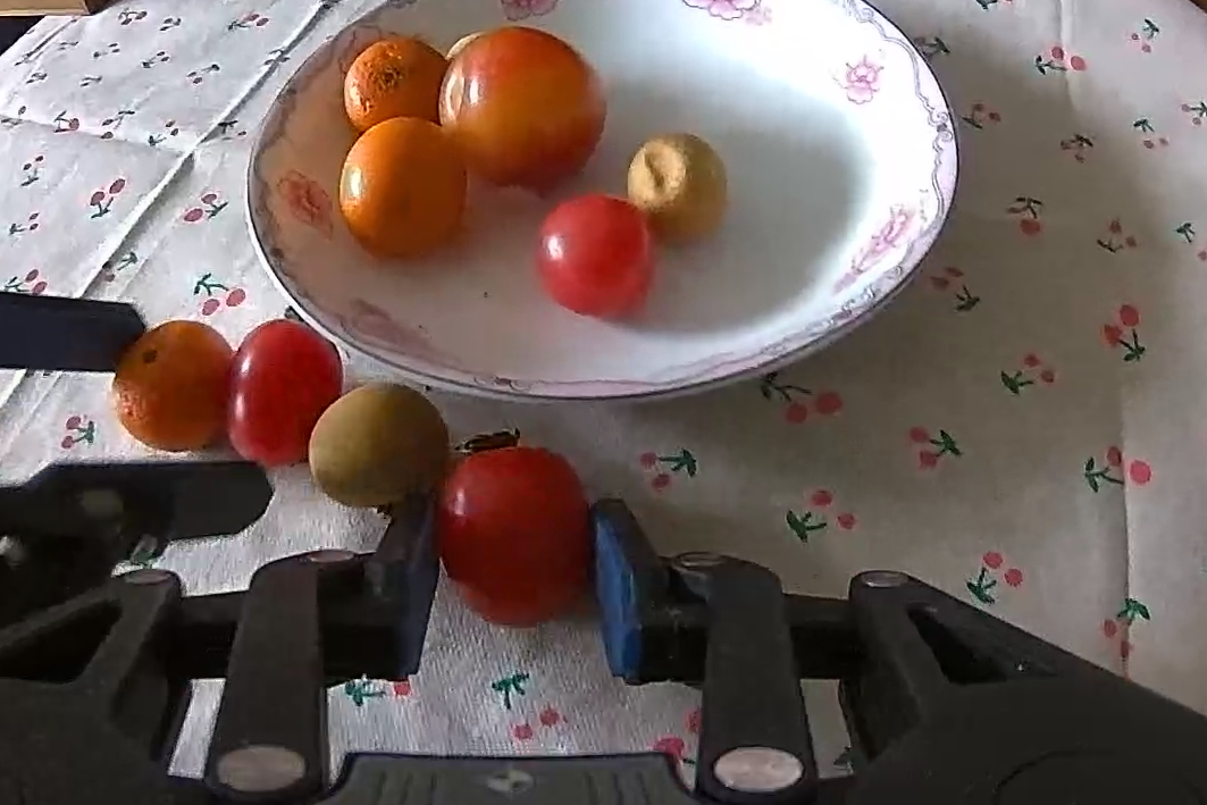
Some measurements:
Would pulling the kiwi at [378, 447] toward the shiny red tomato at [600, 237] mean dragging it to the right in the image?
Yes.

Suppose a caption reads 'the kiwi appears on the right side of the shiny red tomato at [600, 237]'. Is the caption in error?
Yes.

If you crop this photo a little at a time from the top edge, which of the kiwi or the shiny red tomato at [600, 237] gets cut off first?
The shiny red tomato.

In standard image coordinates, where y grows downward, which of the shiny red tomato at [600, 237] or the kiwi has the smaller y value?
The shiny red tomato.

